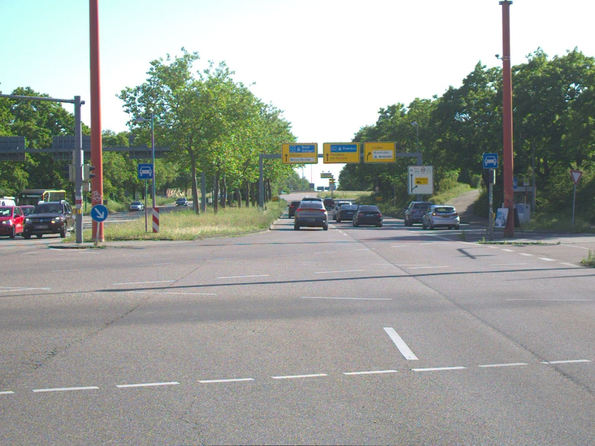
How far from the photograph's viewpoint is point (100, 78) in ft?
158

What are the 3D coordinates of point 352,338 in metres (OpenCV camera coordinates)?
(0.62, 1.31, 14.50)

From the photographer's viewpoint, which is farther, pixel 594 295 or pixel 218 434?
pixel 594 295

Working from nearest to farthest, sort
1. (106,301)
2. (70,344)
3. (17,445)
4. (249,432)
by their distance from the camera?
(17,445)
(249,432)
(70,344)
(106,301)

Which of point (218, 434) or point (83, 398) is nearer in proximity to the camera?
point (218, 434)

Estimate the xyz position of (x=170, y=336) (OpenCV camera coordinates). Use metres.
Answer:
(-1.46, 1.29, 14.63)

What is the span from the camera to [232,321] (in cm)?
1650

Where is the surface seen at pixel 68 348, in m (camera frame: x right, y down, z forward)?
(-2.40, 1.32, 13.38)

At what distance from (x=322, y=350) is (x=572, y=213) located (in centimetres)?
6762

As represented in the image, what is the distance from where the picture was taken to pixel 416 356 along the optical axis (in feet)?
42.6

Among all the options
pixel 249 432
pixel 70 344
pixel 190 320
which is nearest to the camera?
pixel 249 432

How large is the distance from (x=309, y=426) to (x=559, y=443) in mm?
1716

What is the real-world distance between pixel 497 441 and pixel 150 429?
240 centimetres

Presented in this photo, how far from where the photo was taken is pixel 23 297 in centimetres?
2009

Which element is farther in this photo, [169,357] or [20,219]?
[20,219]

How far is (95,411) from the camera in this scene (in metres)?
9.65

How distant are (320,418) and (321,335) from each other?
5.40 meters

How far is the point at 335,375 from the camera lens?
11.5 meters

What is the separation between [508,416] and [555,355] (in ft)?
12.2

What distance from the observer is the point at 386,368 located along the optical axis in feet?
39.3

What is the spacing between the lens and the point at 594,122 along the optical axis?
242 feet

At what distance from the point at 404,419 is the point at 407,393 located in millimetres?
1146

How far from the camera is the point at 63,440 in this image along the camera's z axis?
848cm
